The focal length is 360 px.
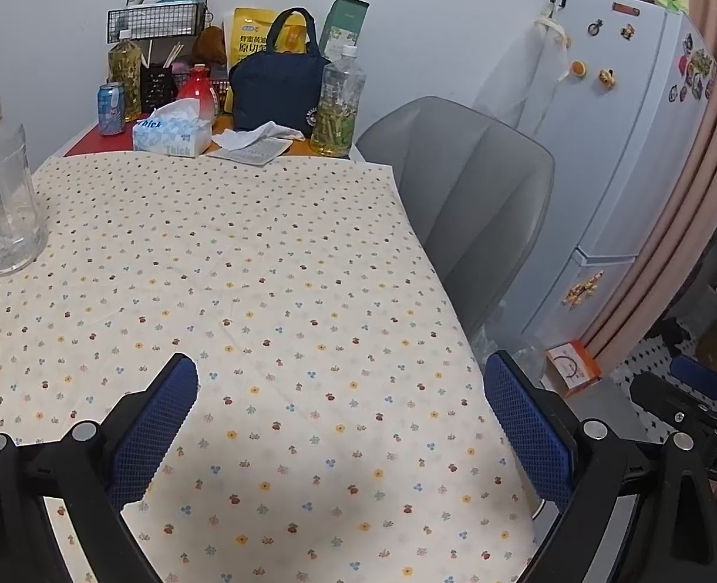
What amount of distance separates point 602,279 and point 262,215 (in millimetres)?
1230

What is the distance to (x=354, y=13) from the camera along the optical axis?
777 mm

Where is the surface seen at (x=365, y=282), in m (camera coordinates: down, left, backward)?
(-0.010, -0.008, -0.434)

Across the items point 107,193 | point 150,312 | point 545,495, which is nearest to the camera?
point 545,495

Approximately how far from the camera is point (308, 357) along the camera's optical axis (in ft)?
1.11

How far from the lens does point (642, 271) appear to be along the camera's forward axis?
1129 mm

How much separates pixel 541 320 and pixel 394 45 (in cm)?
105.6

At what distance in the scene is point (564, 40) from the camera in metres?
0.84

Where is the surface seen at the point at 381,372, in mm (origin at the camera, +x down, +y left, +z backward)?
(78, -23, -344)

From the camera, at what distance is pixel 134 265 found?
36.1cm

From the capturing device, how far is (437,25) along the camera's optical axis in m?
0.90

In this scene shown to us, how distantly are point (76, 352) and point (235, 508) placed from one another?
0.21 metres

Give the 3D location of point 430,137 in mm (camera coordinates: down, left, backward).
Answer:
(-348, -169, -765)

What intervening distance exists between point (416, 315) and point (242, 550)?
0.30 metres

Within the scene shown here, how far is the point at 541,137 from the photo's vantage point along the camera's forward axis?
1.08 meters

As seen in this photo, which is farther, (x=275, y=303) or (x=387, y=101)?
(x=387, y=101)

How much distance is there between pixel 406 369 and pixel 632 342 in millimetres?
1425

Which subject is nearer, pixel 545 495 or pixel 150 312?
pixel 545 495

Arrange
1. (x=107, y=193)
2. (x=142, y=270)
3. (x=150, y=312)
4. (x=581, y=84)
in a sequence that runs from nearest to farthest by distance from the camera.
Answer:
(x=150, y=312) < (x=142, y=270) < (x=107, y=193) < (x=581, y=84)

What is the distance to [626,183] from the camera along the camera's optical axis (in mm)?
810

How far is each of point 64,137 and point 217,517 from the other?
4.024 feet

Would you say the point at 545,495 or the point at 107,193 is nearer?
the point at 545,495

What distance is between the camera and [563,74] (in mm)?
874
